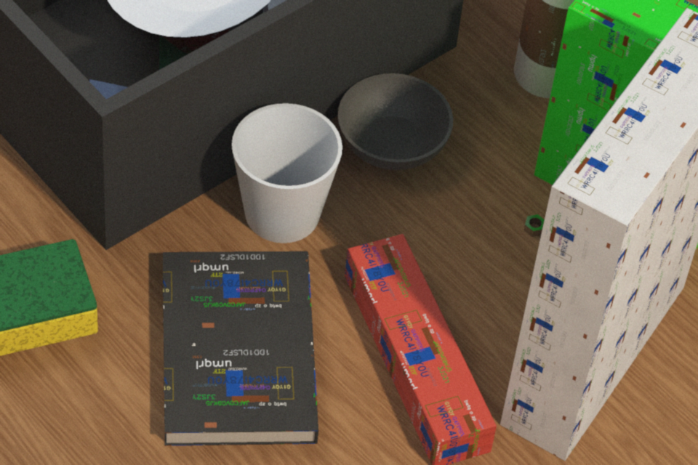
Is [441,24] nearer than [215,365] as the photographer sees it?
No

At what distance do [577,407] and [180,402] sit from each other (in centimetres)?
30.6

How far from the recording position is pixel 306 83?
6.414ft

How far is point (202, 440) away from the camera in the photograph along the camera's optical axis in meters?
1.815

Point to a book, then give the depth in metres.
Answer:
[238,349], 1.850 metres

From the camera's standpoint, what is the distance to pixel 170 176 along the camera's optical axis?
1.912 m

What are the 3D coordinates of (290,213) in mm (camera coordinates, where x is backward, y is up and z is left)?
(-1896, 16, 47)

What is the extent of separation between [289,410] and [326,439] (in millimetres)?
38

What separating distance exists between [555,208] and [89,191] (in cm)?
44.3

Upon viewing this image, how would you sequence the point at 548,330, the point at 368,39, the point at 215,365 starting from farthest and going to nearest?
the point at 368,39 > the point at 215,365 > the point at 548,330

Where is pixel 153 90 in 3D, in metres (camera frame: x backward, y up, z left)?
(-1.810, 0.109, 0.151)

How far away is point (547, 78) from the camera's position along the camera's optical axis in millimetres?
2034

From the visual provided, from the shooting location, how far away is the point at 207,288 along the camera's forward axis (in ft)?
6.180

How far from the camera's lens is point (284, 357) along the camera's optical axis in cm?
184.8

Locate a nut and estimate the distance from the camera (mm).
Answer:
(536, 221), 1966 mm

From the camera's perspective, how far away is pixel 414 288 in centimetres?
187.2

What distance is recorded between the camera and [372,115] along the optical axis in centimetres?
202.1

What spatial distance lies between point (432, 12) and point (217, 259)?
11.75 inches
